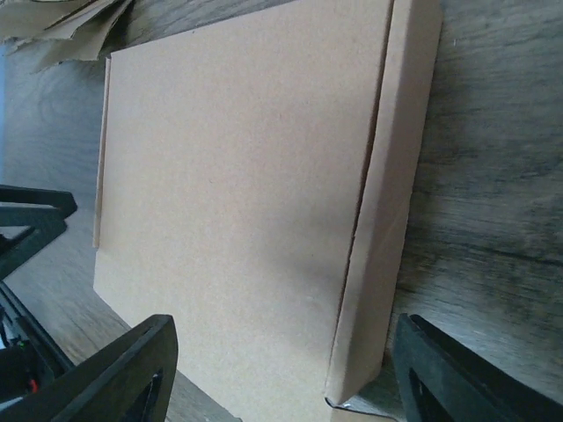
From this vantage point, how far off is the spot at (468, 264)?
1: 3cm 2: 6cm 3: 11cm 4: 22cm
=> 3
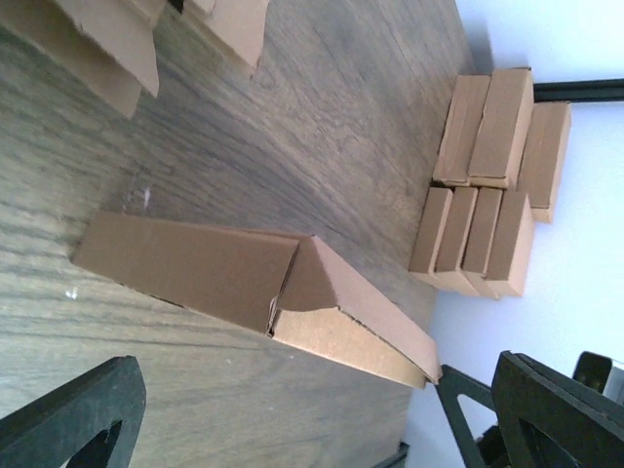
From this vantage point, how far off is the spot at (98, 283)?
1: 44cm 2: 9cm 3: 20cm 4: 94cm
=> 3
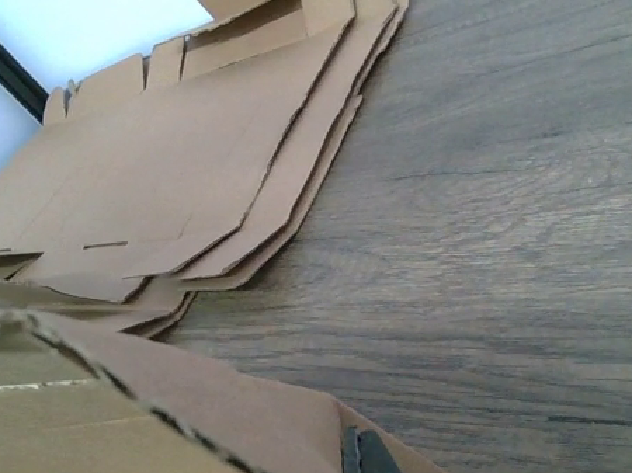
From this vantage point, how far off is the spot at (596, 72)?
1: 30cm 2: 20cm
=> 1
